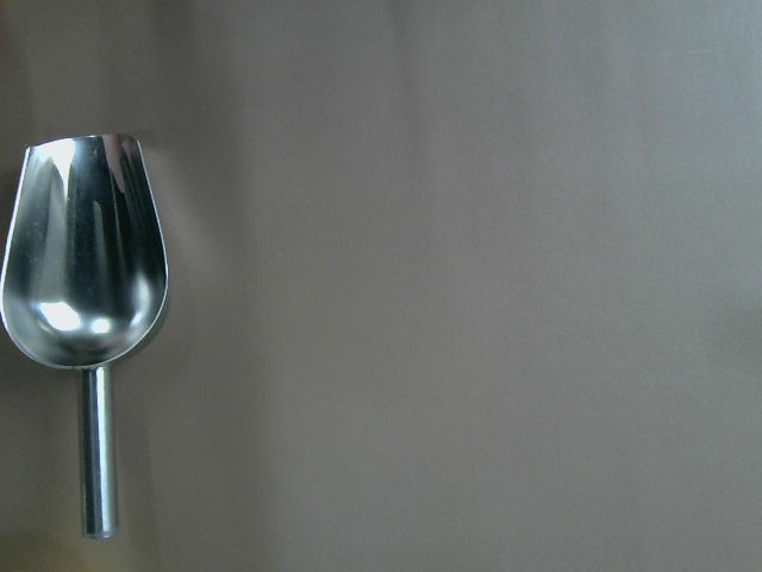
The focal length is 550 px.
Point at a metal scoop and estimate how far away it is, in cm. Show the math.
Location: (82, 252)
Edge pixels: (84, 137), (84, 530)
Apparent size = 530 - 137 = 393 px
Real size ≈ 23.4 cm
Depth = focal length · real size / apparent size = 550 · 23.4 / 393 = 32.7 cm
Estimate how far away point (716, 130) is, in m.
0.365
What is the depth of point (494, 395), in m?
0.365
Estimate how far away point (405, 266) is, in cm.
36.2
